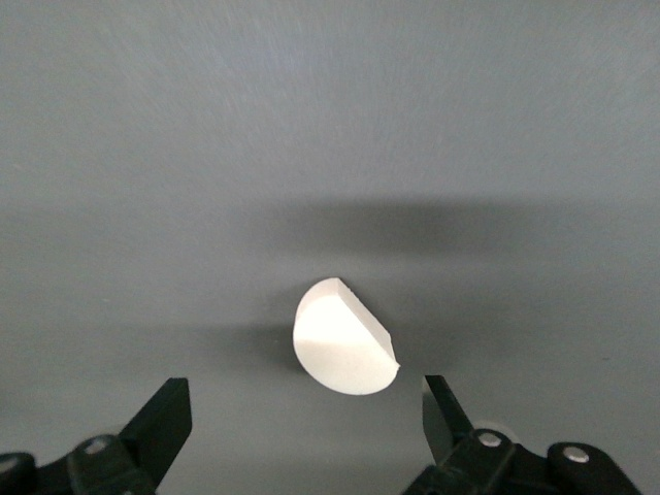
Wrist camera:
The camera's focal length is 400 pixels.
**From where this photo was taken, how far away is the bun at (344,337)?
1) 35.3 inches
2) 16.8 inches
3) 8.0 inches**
3

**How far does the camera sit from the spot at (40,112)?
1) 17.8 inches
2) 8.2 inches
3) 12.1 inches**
2

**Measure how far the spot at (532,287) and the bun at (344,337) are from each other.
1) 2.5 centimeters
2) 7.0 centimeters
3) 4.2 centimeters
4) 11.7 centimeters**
4

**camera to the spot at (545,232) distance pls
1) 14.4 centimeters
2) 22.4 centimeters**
2

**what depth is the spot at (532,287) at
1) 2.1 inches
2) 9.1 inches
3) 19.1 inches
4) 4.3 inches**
2

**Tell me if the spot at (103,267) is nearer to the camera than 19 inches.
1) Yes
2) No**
1

